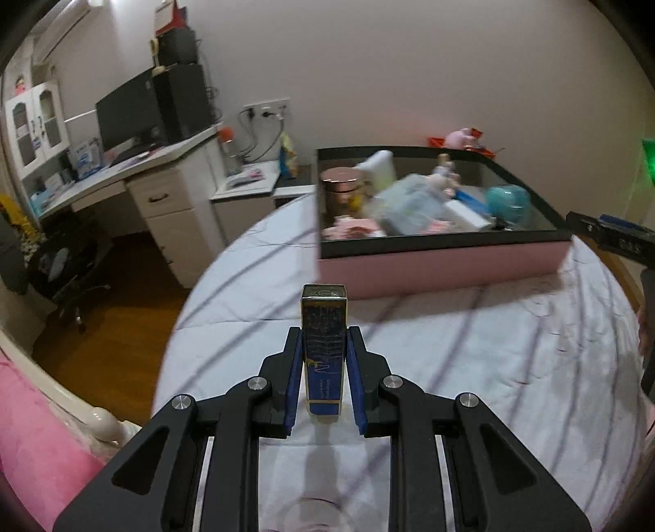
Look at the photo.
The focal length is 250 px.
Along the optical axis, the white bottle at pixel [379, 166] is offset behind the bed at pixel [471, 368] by 152 millimeters.
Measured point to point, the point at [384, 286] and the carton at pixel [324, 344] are 102 millimeters apart.
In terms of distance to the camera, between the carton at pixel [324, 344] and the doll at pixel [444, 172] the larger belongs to the doll.
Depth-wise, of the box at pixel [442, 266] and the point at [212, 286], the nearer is the box at pixel [442, 266].
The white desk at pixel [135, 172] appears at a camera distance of 761 millimeters.
